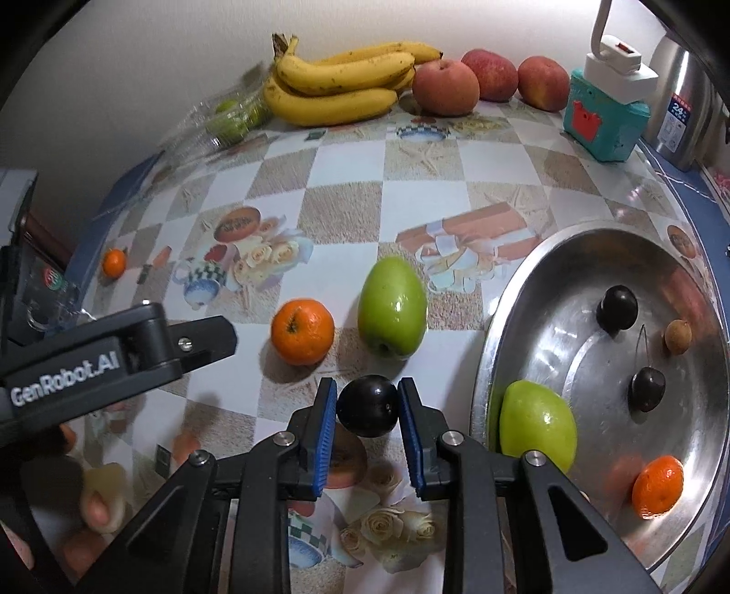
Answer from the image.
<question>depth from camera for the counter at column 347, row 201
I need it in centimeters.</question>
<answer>approximately 20.7 centimeters</answer>
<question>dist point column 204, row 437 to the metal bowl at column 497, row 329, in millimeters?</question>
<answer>approximately 193 millimeters</answer>
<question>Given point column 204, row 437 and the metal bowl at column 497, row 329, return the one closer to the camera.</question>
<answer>the metal bowl at column 497, row 329</answer>
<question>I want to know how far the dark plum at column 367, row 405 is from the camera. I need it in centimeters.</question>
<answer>approximately 10.9 centimeters</answer>
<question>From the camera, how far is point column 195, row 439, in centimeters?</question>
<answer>approximately 15.7 centimeters</answer>
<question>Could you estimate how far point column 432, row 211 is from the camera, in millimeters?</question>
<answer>approximately 188 millimeters</answer>
